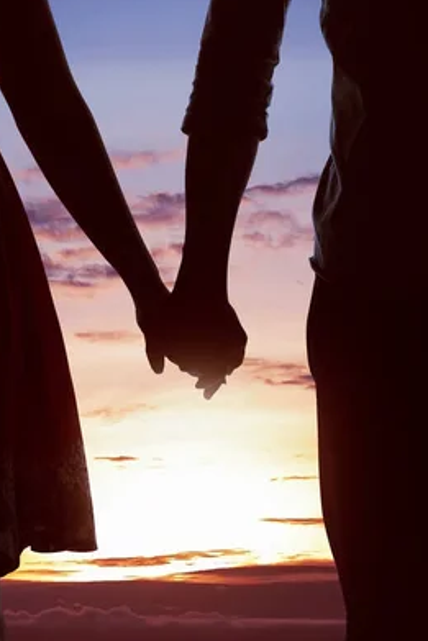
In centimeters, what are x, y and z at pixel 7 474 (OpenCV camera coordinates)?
(-37, 28, 260)

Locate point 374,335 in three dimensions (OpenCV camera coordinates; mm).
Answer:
(247, 23, 2241)

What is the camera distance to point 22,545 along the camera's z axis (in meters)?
2.64

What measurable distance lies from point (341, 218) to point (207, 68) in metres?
0.47

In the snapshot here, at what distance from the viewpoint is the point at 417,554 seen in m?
2.27

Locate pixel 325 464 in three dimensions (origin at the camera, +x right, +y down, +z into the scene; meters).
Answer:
(0.18, 0.23, 2.34)

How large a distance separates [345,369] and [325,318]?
3.5 inches

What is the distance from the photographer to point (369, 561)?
228cm

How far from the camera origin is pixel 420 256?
220 centimetres

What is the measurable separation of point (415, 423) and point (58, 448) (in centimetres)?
75

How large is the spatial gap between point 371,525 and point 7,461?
704 mm

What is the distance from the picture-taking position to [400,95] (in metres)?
2.21

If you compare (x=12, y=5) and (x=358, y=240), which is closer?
(x=358, y=240)

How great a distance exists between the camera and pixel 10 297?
2.63 meters

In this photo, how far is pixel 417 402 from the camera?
2.23 metres

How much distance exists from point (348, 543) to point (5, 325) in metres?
0.75

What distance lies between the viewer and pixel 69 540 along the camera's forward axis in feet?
8.73

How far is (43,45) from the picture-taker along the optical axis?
8.98 ft

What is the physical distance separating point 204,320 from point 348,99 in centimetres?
62

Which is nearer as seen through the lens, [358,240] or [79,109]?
[358,240]

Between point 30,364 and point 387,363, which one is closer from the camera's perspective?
point 387,363
